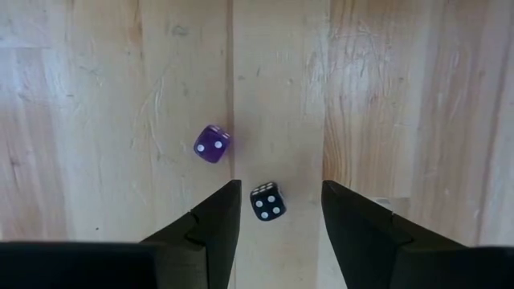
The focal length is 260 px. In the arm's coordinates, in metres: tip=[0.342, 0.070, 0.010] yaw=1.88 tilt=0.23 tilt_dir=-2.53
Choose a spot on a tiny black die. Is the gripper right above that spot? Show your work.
Tiny black die: at (267, 201)
Where the gripper would land: (282, 177)
Offset right in the image ≈ -0.007 m
Offset up in the image ≈ -0.011 m
Image right, in the arm's axes = (cos(yaw), sin(yaw)) = (cos(1.88), sin(1.88)) = (-0.304, 0.953)
Image up, in the arm's axes = (-sin(yaw), cos(yaw)) = (-0.953, -0.304)
Move = offset right × image right + offset up × image up = -0.007 × (-0.304, 0.953) + (-0.011) × (-0.953, -0.304) = (0.013, -0.003) m
Target = tip + move = (0.342, 0.070) + (0.013, -0.003) = (0.355, 0.067) m
Distance to move = √(0.013² + (-0.003)²) = 0.013 m
Lined up (within 0.02 m)? 0.013 < 0.02, so yes
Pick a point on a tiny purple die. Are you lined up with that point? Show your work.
Tiny purple die: at (213, 144)
Where the gripper would land: (282, 177)
Offset right in the image ≈ -0.031 m
Offset up in the image ≈ 0.017 m
Image right, in the arm's axes = (cos(yaw), sin(yaw)) = (cos(1.88), sin(1.88)) = (-0.304, 0.953)
Image up, in the arm's axes = (-sin(yaw), cos(yaw)) = (-0.953, -0.304)
Move = offset right × image right + offset up × image up = -0.031 × (-0.304, 0.953) + 0.017 × (-0.953, -0.304) = (-0.007, -0.035) m
Target = tip + move = (0.342, 0.070) + (-0.007, -0.035) = (0.335, 0.035) m
Distance to move = √((-0.007)² + (-0.035)²) = 0.036 m
Lined up (within 0.02 m)? 0.036 ≥ 0.02, so no
